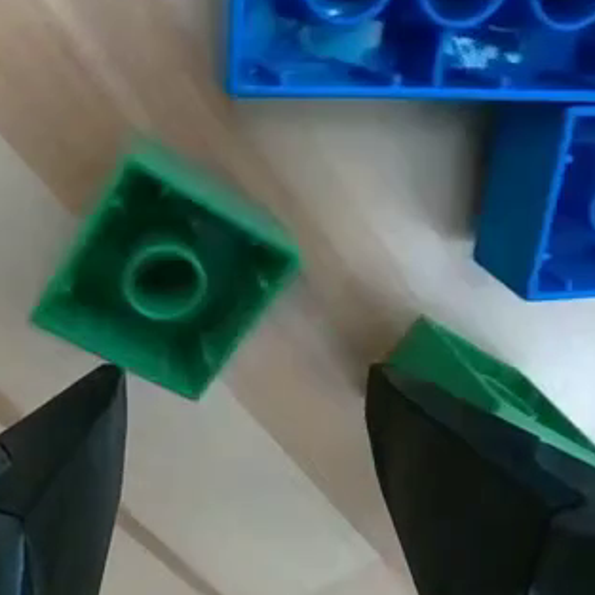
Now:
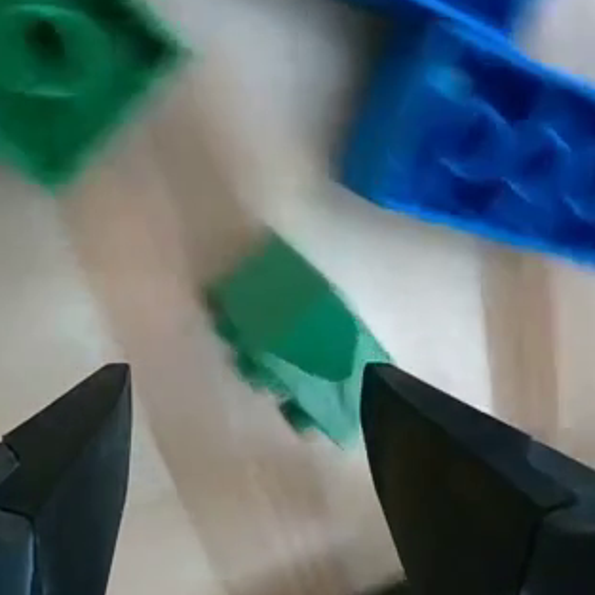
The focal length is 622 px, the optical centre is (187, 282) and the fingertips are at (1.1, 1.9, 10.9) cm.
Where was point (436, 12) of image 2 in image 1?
[563, 101]
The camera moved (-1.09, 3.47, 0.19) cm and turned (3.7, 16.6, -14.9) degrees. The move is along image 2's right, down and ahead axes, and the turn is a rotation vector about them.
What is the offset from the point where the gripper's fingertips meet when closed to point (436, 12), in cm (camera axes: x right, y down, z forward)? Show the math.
Match in image 1: (563, 101)
Lens distortion: small
Corrected for the turn = (563, 101) rotated by (-3.7, -16.6, 14.9) degrees = (371, 230)
Disparity in y = 230 - 12 = 218 px
Pixels from centre = 230 - 282 = -52 px
Depth = (focal length * move down - pixels from centre * move ahead) / disparity = (622 * 3.47 - (-52) * 0.19) / 218 = (2158.34 - (-9.88)) / 218 = 2168.22 / 218 = 9.9 cm
Right of the camera = (x - centre x) * depth / focal length = (436 - 187) * 9.9 / 622 = 4.0 cm
Down from the camera = (y - centre y) * depth / focal length = (12 - 282) * 9.9 / 622 = -4.3 cm
Offset = (right, down, depth) - fingertips = (4.0, -4.3, 9.9) - (1.1, 1.9, 10.9) = (2.9, -6.2, -1.0) cm
If I closed now, would that point be between the fingertips? no
